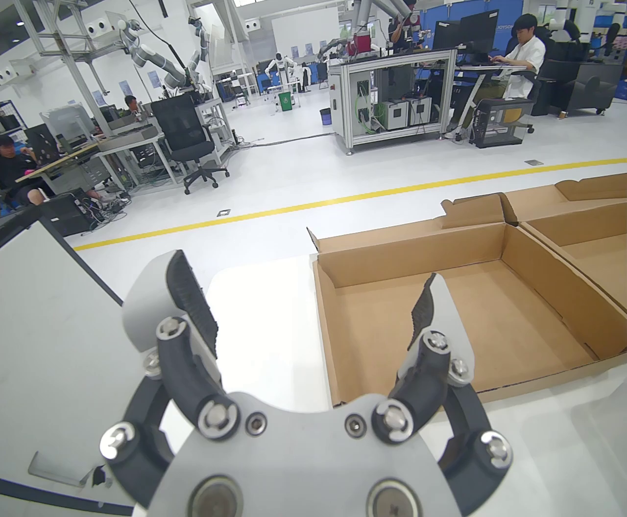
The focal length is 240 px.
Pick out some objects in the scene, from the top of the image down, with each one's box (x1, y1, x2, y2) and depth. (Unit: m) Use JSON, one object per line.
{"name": "whiteboard", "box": [272, 7, 340, 58], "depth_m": 4.852}
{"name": "black computer monitor", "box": [459, 9, 499, 54], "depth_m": 2.146}
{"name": "black computer monitor", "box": [432, 21, 461, 50], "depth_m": 2.504}
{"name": "white desk", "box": [454, 64, 526, 135], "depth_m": 2.358}
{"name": "white desk", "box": [266, 81, 301, 112], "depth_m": 5.725}
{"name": "green trash bin", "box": [279, 92, 292, 112], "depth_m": 5.406}
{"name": "black office chair", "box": [151, 94, 230, 194], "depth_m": 2.792}
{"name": "blue trash bin", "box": [320, 108, 332, 126], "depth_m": 4.011}
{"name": "black computer tower", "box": [40, 188, 97, 236], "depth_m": 2.518}
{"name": "open cardboard box", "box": [311, 195, 627, 403], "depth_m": 0.293}

